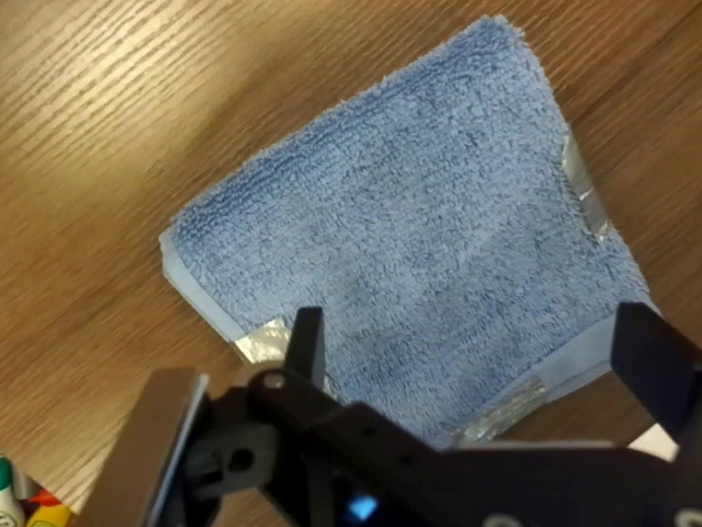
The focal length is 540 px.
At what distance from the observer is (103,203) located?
0.756 feet

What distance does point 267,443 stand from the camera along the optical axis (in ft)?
0.374

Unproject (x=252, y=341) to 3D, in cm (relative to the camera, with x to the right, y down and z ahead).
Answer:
(-4.3, 3.4, 24.0)

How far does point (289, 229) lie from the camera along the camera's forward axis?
0.229 meters

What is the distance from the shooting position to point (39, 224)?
0.756 ft

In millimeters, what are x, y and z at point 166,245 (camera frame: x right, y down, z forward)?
(-76, -7, 225)

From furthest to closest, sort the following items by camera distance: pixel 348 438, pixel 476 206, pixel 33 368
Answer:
pixel 33 368, pixel 476 206, pixel 348 438

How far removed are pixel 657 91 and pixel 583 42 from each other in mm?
43

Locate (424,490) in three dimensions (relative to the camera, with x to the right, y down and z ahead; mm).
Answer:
(10, 32, 74)

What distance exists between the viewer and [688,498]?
70mm

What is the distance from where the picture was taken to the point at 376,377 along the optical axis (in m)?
0.241

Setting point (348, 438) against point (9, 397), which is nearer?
point (348, 438)

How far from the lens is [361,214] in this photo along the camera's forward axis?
22.7 cm

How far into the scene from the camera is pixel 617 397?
0.270 meters

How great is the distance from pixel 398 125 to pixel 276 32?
0.061 m

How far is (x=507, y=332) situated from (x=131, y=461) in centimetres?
18.2

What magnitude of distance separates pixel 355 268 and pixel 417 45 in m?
0.097

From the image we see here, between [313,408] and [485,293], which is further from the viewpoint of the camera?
[485,293]

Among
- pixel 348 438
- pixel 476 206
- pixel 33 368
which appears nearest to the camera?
pixel 348 438

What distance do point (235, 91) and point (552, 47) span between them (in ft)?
0.448

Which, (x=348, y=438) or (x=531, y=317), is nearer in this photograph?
(x=348, y=438)

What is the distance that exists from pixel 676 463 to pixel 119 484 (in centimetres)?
8.5

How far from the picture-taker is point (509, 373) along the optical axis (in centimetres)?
24.4
